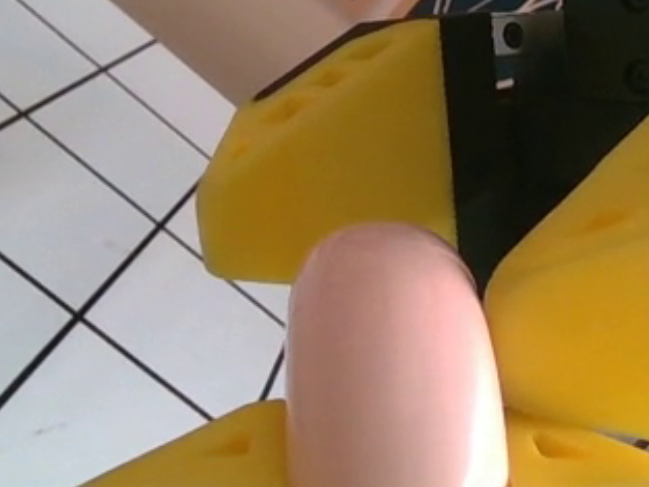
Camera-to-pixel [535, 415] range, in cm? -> 8.6cm.
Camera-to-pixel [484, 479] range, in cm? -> 7.1cm.
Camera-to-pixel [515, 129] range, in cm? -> 17.2cm.
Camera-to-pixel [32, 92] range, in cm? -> 49.3cm.
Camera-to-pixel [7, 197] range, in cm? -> 42.1cm.
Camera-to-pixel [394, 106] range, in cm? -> 15.0cm.
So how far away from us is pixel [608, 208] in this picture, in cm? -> 8.4cm.
